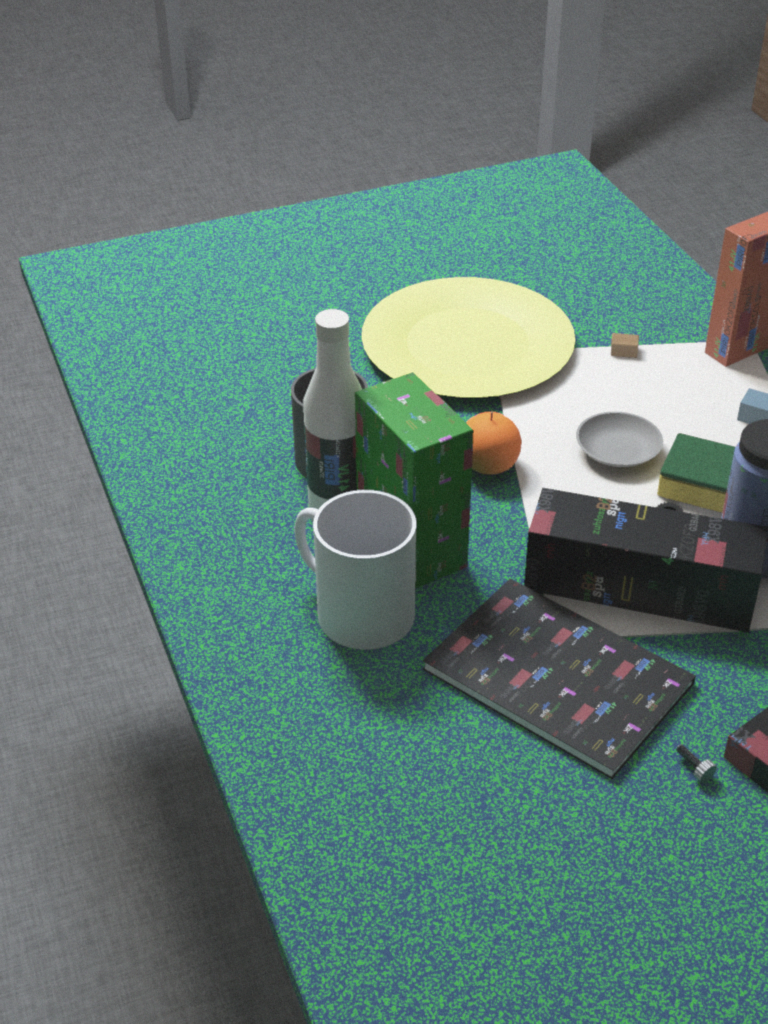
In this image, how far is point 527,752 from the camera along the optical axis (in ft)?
4.009

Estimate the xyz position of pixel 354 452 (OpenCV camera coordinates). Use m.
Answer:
(-0.028, -0.057, 1.379)

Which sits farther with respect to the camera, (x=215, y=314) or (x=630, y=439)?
(x=215, y=314)

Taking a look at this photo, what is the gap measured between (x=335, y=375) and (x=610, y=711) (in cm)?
39.2

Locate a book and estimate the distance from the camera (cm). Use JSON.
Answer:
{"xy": [560, 676], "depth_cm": 127.1}

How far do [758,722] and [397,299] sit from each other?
737mm

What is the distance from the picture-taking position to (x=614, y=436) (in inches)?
60.59

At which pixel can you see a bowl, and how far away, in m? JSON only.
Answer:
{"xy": [619, 438], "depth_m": 1.536}

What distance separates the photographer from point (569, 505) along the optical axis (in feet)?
4.417

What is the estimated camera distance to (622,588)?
133.1 cm

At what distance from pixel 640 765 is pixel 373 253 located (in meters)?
0.859

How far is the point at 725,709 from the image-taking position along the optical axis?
125.7 cm

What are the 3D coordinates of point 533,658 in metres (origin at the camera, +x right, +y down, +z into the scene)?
(0.133, 0.131, 1.288)

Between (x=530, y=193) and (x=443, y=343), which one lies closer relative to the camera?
(x=443, y=343)

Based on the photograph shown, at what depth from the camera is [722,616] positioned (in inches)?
51.92

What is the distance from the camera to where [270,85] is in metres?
3.888

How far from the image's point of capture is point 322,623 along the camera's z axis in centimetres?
132.6

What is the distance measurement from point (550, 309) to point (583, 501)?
1.397 feet

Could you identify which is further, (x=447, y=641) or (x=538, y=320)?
(x=538, y=320)
